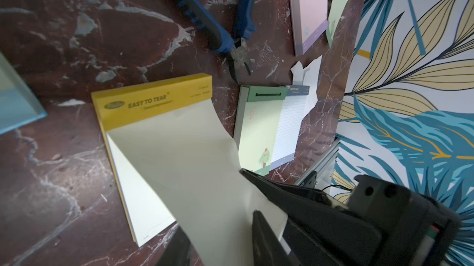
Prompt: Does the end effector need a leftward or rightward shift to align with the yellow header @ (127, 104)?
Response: Left

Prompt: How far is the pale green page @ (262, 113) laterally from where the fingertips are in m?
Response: 0.057 metres right

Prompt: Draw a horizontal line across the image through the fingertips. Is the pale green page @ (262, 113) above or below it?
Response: Above

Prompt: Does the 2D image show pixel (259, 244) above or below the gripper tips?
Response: Below

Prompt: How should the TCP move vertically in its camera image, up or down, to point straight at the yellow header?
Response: Up

